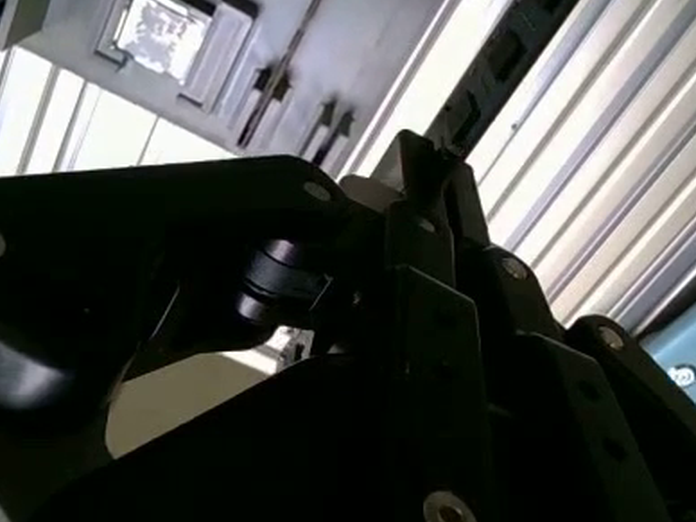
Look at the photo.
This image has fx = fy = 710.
Question: Please report the distance between the lens and the spot at pixel (56, 52). Round it.
Answer: 35 cm

Question: Please identify which of the spot at pixel (350, 234) and the spot at pixel (623, 164) is nearest the camera.
Answer: the spot at pixel (350, 234)

Question: The spot at pixel (440, 22) to the spot at pixel (623, 164), how far? Round it.
Answer: 12 cm

Question: What's the length of the vector from the spot at pixel (395, 366) to the spot at pixel (614, 135)? Round it.
Answer: 31 cm

Question: Distance of the spot at pixel (614, 135) from the lens? Round it.
Answer: 35 cm

Question: The spot at pixel (395, 366) or the spot at pixel (230, 6): which one is farther away from the camera?
Answer: the spot at pixel (230, 6)

Question: What's the depth of the spot at pixel (440, 22) in this frame? Round it.
Answer: 33 cm

